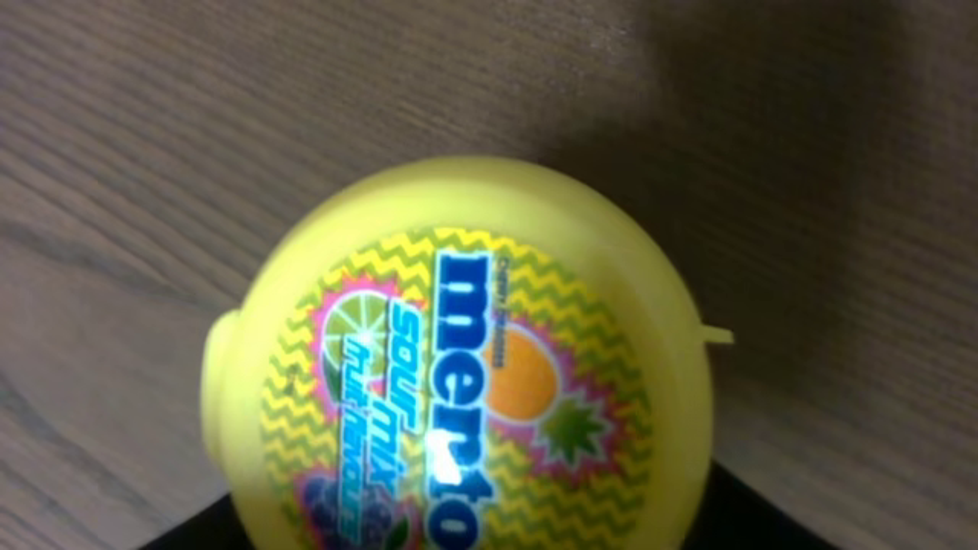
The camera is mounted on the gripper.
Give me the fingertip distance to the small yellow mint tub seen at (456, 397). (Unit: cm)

4 centimeters

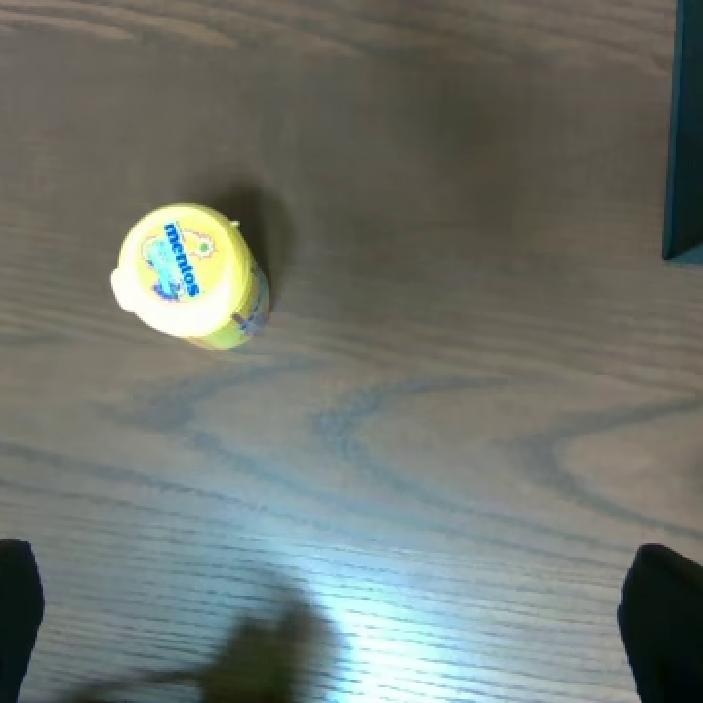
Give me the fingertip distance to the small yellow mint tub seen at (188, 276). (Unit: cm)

19 centimeters

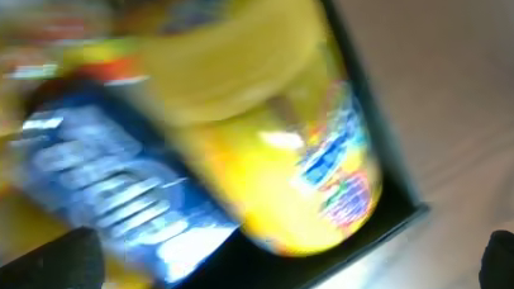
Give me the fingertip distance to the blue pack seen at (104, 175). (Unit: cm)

8 centimeters

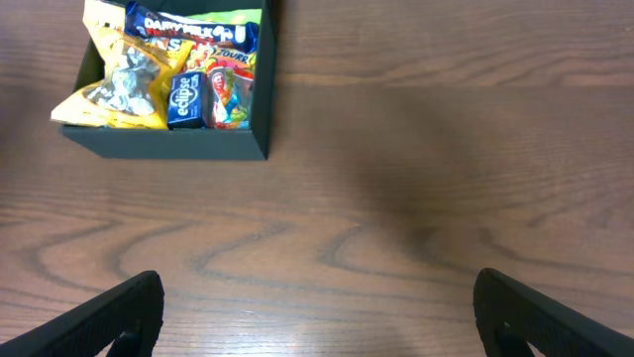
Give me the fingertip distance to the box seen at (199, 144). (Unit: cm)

28 centimeters

